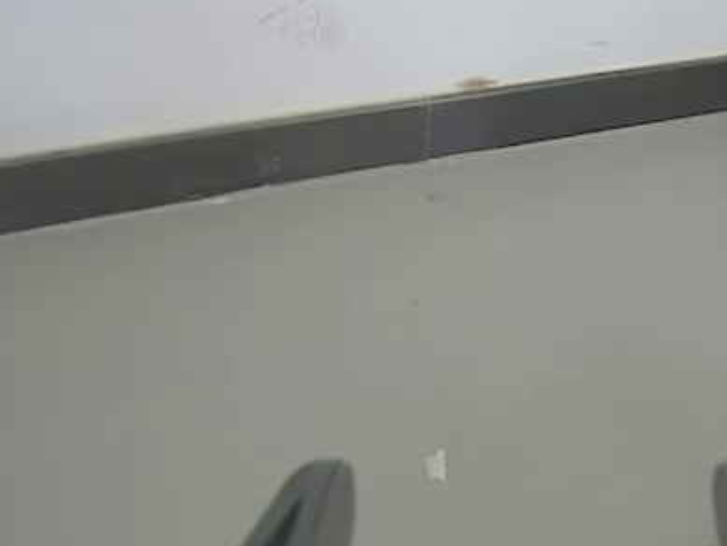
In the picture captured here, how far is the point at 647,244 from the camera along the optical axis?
1.919 feet

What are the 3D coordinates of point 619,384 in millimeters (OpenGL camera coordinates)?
(146, -64, -509)

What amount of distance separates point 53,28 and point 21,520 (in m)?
0.25

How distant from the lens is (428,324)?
1.783ft

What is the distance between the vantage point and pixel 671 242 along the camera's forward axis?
0.58 metres

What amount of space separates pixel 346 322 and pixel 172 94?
0.543 feet

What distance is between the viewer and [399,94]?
61.4 cm

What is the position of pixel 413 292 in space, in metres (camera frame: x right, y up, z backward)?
(0.032, -0.013, -0.560)

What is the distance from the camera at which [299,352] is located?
53.3cm

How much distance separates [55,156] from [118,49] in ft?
0.26

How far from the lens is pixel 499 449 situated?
19.01 inches

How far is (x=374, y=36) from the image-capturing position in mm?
578

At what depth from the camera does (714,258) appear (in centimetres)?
57.5

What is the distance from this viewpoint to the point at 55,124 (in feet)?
1.88

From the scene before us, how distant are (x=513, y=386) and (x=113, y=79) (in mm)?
280

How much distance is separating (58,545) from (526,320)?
0.27 metres

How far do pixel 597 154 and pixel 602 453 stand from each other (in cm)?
25.1

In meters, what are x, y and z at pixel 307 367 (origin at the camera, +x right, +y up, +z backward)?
(-0.029, -0.053, -0.525)
